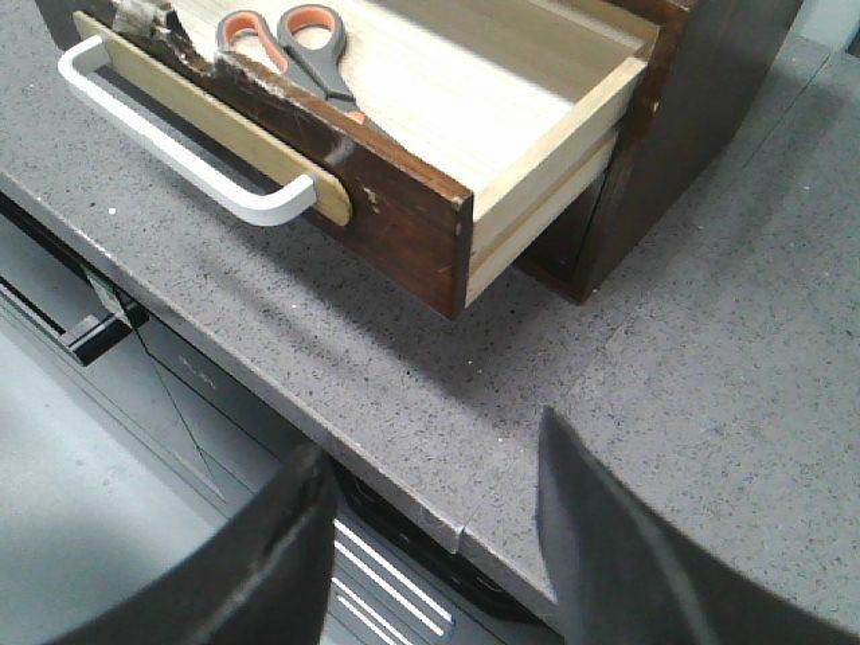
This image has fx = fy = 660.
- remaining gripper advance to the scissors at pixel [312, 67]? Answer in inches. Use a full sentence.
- Along the tool axis, the scissors at pixel [312, 67] sits beyond the tool tip by 11.8 inches.
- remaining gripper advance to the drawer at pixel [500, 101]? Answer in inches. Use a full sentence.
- Along the tool axis, the drawer at pixel [500, 101] sits beyond the tool tip by 11.5 inches.
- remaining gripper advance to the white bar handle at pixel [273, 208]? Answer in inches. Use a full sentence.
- Along the tool axis, the white bar handle at pixel [273, 208] sits beyond the tool tip by 7.2 inches.
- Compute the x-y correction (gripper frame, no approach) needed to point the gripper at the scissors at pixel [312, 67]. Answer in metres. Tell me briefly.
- It's 0.069 metres to the left and 0.066 metres up.
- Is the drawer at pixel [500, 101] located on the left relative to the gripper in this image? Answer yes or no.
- No
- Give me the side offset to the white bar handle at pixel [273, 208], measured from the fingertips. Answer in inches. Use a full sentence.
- The side offset from the fingertips to the white bar handle at pixel [273, 208] works out to 2.7 inches to the left.
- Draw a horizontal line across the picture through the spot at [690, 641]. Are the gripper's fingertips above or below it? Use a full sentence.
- In the picture, the gripper's fingertips are above the spot at [690, 641].
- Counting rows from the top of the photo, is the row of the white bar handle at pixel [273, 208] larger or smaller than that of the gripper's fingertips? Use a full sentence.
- The row number is smaller for the white bar handle at pixel [273, 208].
